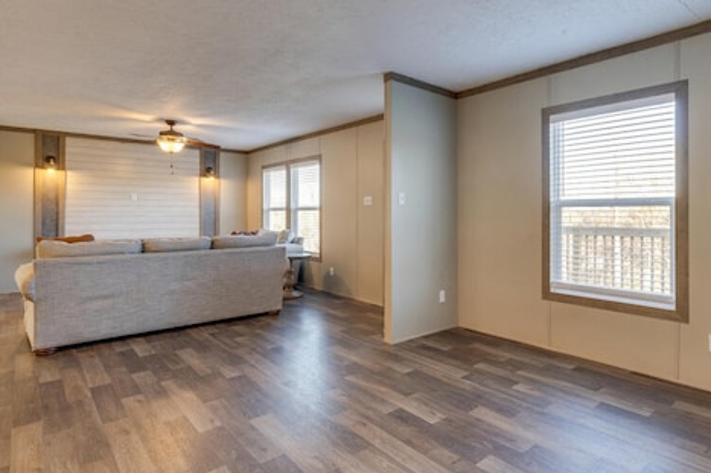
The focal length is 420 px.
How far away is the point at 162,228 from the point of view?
7866mm

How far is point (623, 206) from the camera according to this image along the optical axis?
3119 mm

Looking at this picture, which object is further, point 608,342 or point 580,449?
point 608,342

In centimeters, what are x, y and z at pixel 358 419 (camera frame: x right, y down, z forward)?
(3, 106, 252)

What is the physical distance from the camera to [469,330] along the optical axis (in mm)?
4296

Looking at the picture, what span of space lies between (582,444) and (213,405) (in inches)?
84.0

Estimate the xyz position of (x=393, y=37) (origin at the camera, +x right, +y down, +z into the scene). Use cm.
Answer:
(29, -147, 301)

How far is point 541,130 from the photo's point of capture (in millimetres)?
3560

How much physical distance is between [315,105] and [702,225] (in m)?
3.94

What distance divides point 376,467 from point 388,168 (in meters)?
2.50

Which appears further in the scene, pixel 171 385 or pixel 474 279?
pixel 474 279

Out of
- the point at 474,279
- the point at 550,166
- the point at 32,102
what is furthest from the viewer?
the point at 32,102

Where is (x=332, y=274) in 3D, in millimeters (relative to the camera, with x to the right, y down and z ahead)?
(-315, 552, 6376)

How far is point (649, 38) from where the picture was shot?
9.32 feet

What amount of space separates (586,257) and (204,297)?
375 centimetres

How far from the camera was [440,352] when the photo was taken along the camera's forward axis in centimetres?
367

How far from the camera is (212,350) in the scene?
12.7 ft

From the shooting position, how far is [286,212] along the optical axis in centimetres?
743

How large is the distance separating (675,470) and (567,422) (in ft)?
1.80

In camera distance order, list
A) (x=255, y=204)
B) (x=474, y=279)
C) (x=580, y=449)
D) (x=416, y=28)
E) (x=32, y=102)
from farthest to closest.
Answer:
(x=255, y=204)
(x=32, y=102)
(x=474, y=279)
(x=416, y=28)
(x=580, y=449)

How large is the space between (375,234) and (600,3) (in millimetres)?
3671

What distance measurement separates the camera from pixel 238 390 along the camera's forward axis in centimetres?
298

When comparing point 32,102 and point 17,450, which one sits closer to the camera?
point 17,450
